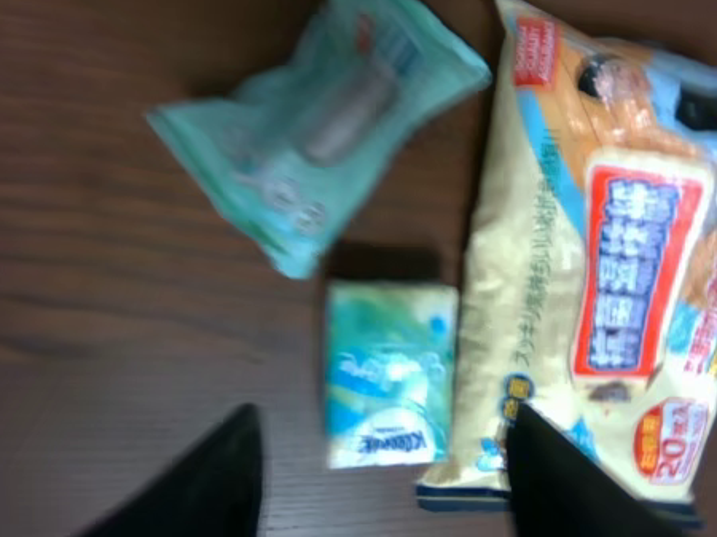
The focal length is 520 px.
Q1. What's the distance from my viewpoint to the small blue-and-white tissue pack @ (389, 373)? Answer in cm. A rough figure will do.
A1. 20

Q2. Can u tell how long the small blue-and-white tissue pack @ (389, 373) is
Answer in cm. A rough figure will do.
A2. 7

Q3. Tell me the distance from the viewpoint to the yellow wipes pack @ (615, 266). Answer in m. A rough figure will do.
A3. 0.21

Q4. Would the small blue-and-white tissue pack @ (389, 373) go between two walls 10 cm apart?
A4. yes

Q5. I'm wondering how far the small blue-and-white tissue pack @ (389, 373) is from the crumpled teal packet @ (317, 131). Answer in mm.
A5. 96

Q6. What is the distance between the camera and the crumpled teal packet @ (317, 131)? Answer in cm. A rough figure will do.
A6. 19

